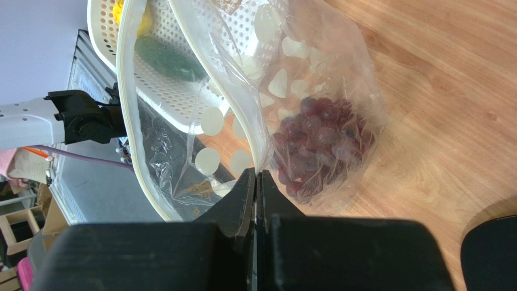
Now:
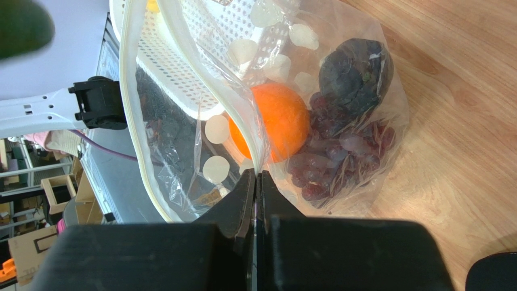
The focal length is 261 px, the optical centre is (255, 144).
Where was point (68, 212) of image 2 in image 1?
[33, 248]
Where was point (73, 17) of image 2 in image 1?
[41, 35]
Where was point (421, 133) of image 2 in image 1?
[405, 120]
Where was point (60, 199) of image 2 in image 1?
[21, 236]
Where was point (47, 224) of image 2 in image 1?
[4, 267]
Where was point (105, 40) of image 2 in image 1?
[76, 58]
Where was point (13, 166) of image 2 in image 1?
out of view
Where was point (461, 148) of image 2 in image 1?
[442, 130]
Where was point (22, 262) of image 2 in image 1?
out of view
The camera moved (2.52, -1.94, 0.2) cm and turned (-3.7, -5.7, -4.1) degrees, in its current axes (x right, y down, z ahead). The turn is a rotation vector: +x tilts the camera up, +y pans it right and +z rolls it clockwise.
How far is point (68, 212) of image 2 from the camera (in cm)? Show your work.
In image 1: (33, 248)
Lens distortion: small
With the camera's turn undone = (33, 248) rotated by (3.7, 5.7, 4.1) degrees = (73, 208)
Disparity in x = 73 - 68 = 5 px, too small to triangulate
Depth by eye ≈ 131.6 cm
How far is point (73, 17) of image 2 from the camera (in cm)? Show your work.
In image 1: (41, 35)
Lens distortion: small
With the camera's turn undone = (41, 35) rotated by (3.7, 5.7, 4.1) degrees = (84, 10)
Disparity in x = 84 - 73 = 11 px
Pixels from centre = 84 - 255 = -171 px
Depth = (focal length * move right - pixels from centre * move ahead) / disparity = (261 * 2.52 - (-171) * 0.2) / 11 = (657.72 - (-34.2)) / 11 = 691.92 / 11 = 62.9 cm
